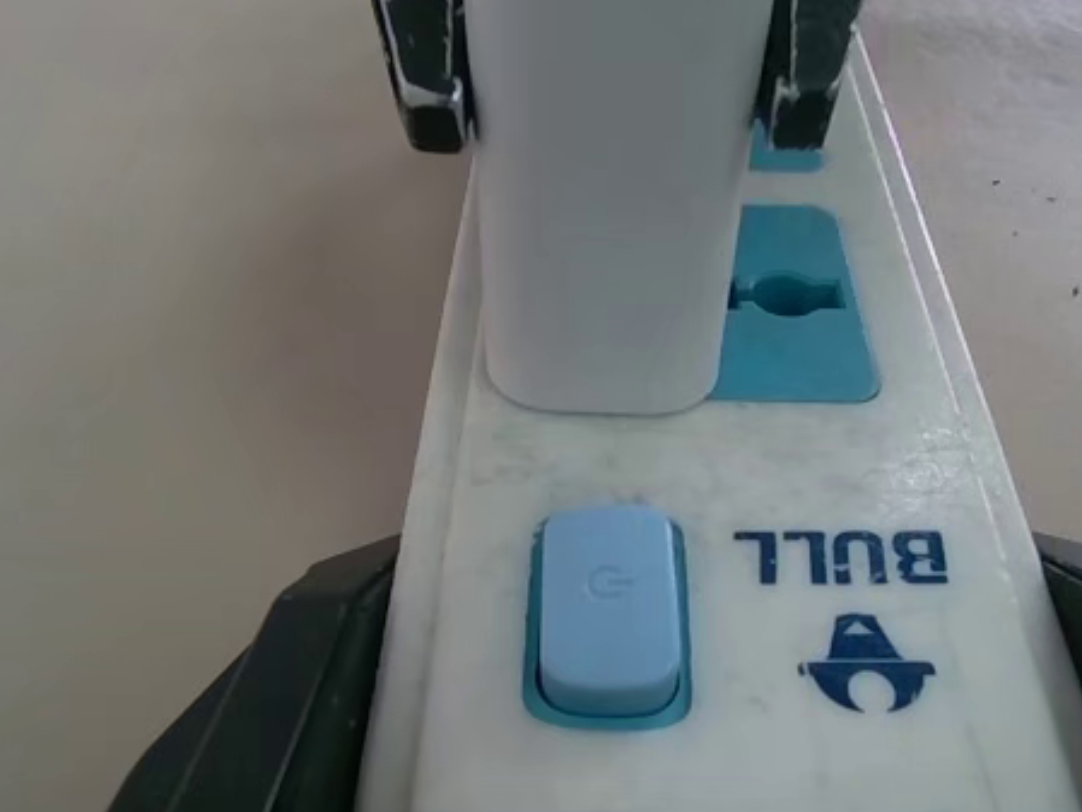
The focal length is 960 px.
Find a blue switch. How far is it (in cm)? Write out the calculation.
Location: (608, 613)
Endpoints: (607, 504), (607, 728)
Size in the image = 728 − 504 = 224 px
True size ≈ 1.9 cm
Depth = focal length × true size ÷ size in the image = 960 × 1.9 ÷ 224 = 8.1 cm
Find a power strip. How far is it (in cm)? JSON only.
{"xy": [716, 634], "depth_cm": 7.8}
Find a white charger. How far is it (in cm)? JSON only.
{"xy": [608, 150], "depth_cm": 7.1}
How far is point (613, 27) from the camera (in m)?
0.07
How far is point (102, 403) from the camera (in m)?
0.13
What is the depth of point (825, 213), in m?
0.12
